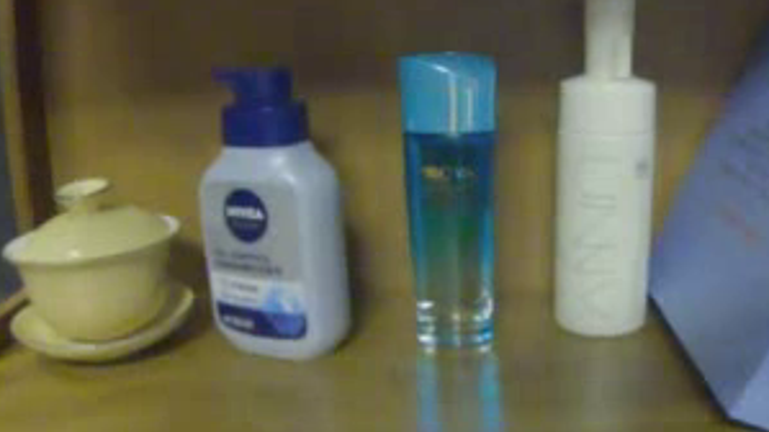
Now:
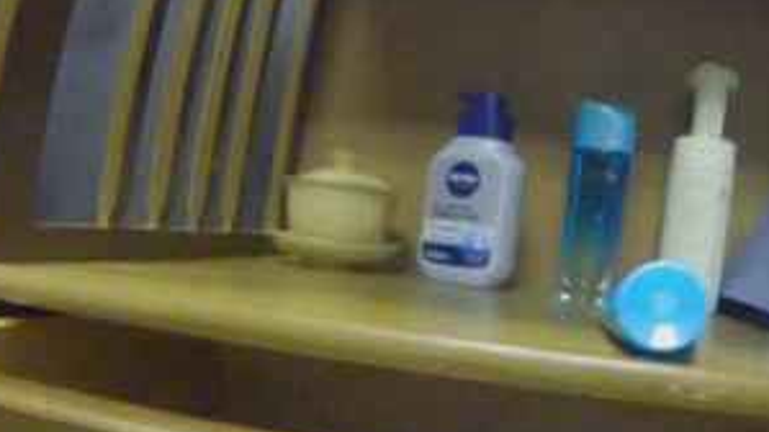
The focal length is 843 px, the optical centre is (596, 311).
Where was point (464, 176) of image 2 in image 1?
[247, 210]
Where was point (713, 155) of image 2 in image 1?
[621, 109]
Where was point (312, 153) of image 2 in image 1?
[57, 159]
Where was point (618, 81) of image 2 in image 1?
out of view
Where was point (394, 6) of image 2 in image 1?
out of view
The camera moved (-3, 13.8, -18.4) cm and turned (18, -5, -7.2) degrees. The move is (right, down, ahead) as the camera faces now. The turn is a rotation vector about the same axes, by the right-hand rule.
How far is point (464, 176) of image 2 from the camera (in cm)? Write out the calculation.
Match in image 1: (247, 210)
Lens distortion: too large to triangulate
Depth: about 51.7 cm
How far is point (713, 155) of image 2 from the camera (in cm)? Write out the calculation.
Match in image 1: (621, 109)
Lens distortion: too large to triangulate
Depth: about 54.7 cm
